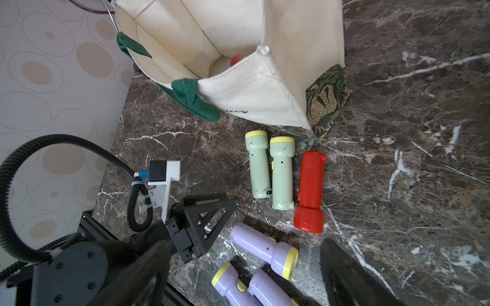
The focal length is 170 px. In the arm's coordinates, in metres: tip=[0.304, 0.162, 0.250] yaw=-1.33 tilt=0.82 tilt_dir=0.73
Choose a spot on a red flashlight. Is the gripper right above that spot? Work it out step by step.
Red flashlight: at (308, 213)
Going straight down, the gripper lands at: (302, 216)
Gap right in the picture ≈ 0.010 m
Gap up in the picture ≈ 0.005 m
Picture right, in the arm's axes = (cos(yaw), sin(yaw)) = (cos(-1.33), sin(-1.33)) = (0.238, -0.971)
Picture up, in the arm's axes = (-sin(yaw), cos(yaw)) = (0.971, 0.238)
Move = gap right · picture right + gap up · picture up = 0.010 · (0.238, -0.971) + 0.005 · (0.971, 0.238) = (0.007, -0.009) m
New position = tip + move = (0.304, 0.162) + (0.007, -0.009) = (0.311, 0.153) m
Distance to move = √(0.007² + (-0.009)²) = 0.011 m
Lined up (within 0.02 m)? 0.011 < 0.02, so yes
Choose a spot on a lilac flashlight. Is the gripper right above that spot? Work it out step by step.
Lilac flashlight: at (278, 254)
Going straight down, the gripper lands at: (302, 216)
Gap right in the picture ≈ -0.042 m
Gap up in the picture ≈ -0.057 m
Picture right, in the arm's axes = (cos(yaw), sin(yaw)) = (cos(-1.33), sin(-1.33)) = (0.238, -0.971)
Picture up, in the arm's axes = (-sin(yaw), cos(yaw)) = (0.971, 0.238)
Move = gap right · picture right + gap up · picture up = -0.042 · (0.238, -0.971) + (-0.057) · (0.971, 0.238) = (-0.065, 0.027) m
New position = tip + move = (0.304, 0.162) + (-0.065, 0.027) = (0.239, 0.189) m
Distance to move = √((-0.065)² + 0.027²) = 0.070 m
Lined up (within 0.02 m)? 0.070 ≥ 0.02, so no
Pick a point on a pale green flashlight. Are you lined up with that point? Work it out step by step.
Pale green flashlight: at (283, 142)
Going straight down, the gripper lands at: (302, 216)
Gap right in the picture ≈ -0.024 m
Gap up in the picture ≈ 0.114 m
Picture right, in the arm's axes = (cos(yaw), sin(yaw)) = (cos(-1.33), sin(-1.33)) = (0.238, -0.971)
Picture up, in the arm's axes = (-sin(yaw), cos(yaw)) = (0.971, 0.238)
Move = gap right · picture right + gap up · picture up = -0.024 · (0.238, -0.971) + 0.114 · (0.971, 0.238) = (0.105, 0.050) m
New position = tip + move = (0.304, 0.162) + (0.105, 0.050) = (0.409, 0.212) m
Distance to move = √(0.105² + 0.050²) = 0.116 m
Lined up (within 0.02 m)? 0.116 ≥ 0.02, so no
